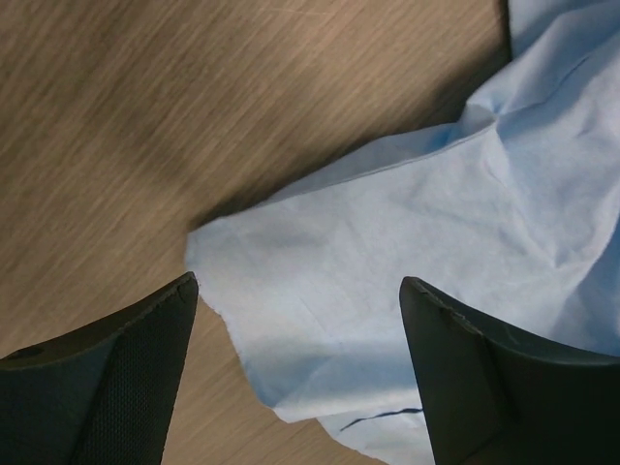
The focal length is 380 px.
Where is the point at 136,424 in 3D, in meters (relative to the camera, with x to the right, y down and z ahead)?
(-0.044, 0.048, 0.094)

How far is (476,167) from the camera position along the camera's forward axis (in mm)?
185

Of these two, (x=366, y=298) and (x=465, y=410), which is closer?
(x=465, y=410)

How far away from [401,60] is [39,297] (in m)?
0.213

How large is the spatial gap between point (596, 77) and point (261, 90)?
0.150 m

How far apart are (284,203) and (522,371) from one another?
140 mm

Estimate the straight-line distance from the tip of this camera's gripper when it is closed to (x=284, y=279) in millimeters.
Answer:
70

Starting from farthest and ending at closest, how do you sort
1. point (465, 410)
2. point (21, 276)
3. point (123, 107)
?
1. point (21, 276)
2. point (123, 107)
3. point (465, 410)

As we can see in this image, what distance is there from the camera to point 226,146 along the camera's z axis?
6.82 inches

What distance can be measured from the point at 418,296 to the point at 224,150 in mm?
107

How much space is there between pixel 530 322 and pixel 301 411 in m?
0.167

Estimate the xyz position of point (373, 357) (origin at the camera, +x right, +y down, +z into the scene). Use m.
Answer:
(0.044, 0.086, 0.266)

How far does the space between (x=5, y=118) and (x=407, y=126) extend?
0.173 metres

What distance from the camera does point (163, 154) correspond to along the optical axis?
0.556ft

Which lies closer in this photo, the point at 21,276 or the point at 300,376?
the point at 21,276

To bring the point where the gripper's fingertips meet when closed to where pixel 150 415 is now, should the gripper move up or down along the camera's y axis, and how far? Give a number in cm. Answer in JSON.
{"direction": "down", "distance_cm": 3.1}

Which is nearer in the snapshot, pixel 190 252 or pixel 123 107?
pixel 123 107

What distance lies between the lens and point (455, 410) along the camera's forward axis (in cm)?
9.7

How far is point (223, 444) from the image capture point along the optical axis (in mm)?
286

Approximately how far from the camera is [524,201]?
204 mm

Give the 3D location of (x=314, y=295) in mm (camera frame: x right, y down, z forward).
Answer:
(2, 37, 228)

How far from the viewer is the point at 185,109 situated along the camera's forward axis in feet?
0.532

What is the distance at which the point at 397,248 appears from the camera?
0.220 meters

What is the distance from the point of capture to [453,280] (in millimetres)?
230

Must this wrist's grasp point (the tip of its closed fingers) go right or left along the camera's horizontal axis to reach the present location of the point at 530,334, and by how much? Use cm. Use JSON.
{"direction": "right", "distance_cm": 5.5}

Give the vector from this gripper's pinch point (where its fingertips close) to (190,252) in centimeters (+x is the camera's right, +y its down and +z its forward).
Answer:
(-5.9, -0.9, 4.7)

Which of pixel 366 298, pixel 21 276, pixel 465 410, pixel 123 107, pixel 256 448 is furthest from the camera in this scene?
pixel 256 448
